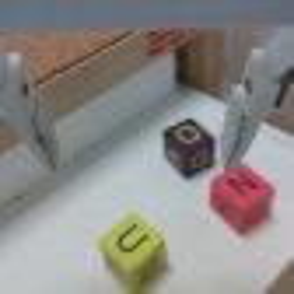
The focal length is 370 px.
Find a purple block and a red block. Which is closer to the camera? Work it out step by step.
Purple block: at (187, 145), depth ≈ 31.6 cm
Red block: at (236, 194), depth ≈ 27.3 cm
Compare the depths: 27.3 < 31.6
Closer to the camera: red block
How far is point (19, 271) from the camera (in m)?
0.281
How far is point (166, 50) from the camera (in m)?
0.358
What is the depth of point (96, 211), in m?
0.315
